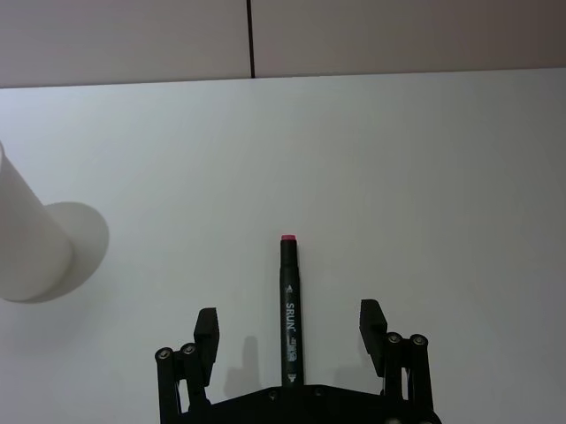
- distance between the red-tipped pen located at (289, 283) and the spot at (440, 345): 118 millimeters.
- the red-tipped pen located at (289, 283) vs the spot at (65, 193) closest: The red-tipped pen located at (289, 283).
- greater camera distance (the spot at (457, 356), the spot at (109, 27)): The spot at (109, 27).
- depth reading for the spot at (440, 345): 249 millimeters.
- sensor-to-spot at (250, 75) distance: 387 millimeters.
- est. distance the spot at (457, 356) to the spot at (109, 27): 415 millimeters.
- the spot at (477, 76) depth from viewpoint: 398 millimeters.
